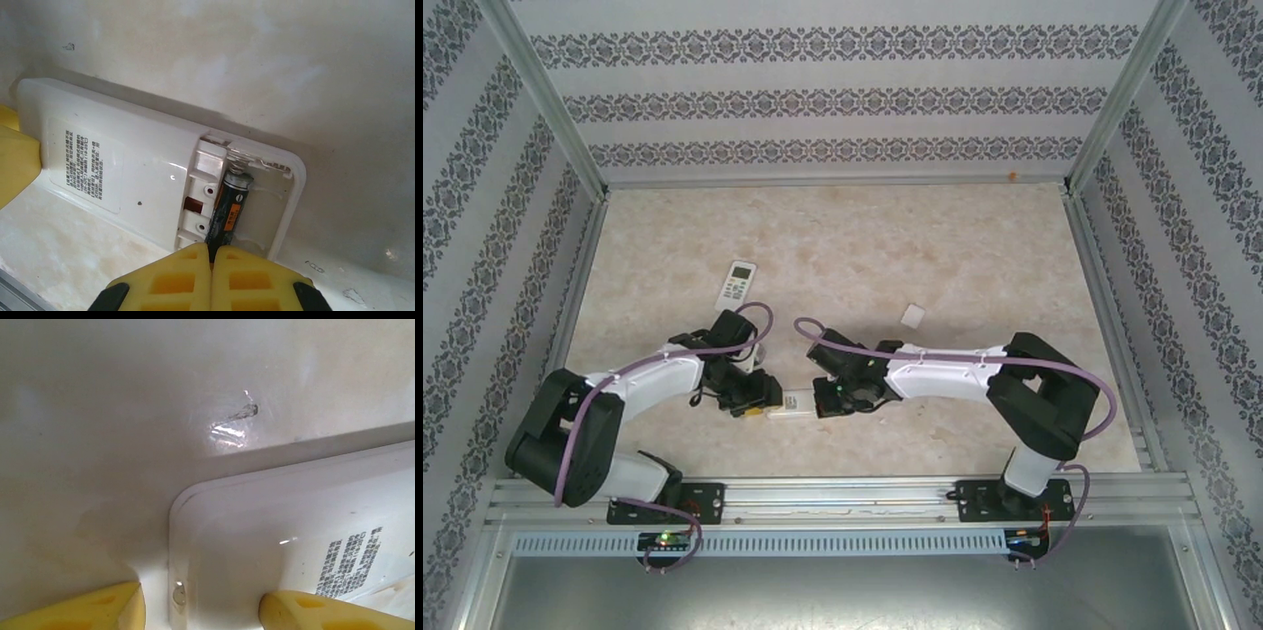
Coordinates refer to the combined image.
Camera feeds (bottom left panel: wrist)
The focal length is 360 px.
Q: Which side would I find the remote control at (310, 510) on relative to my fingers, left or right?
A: right
